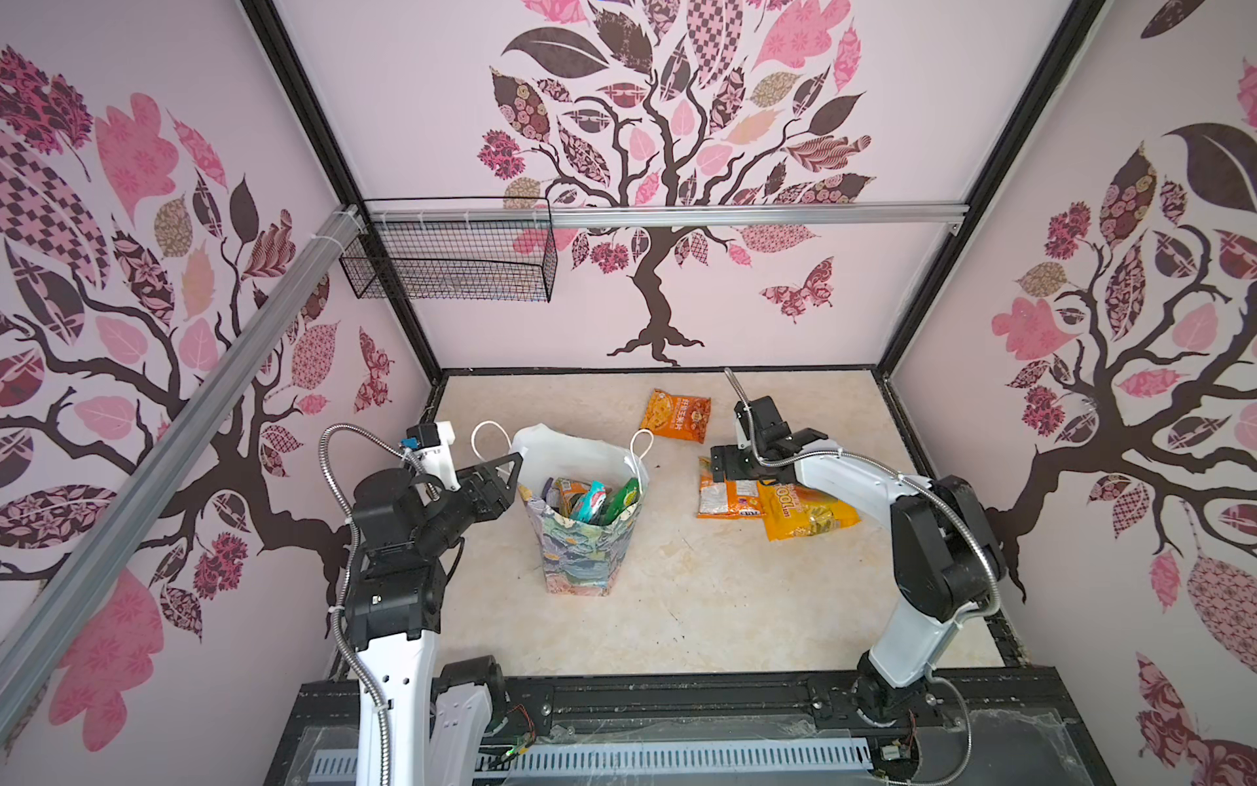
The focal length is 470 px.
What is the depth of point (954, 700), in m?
0.727
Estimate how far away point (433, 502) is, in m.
0.577
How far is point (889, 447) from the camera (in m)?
1.089
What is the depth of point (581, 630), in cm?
83.6
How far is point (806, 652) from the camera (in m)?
0.816
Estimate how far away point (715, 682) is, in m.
0.787
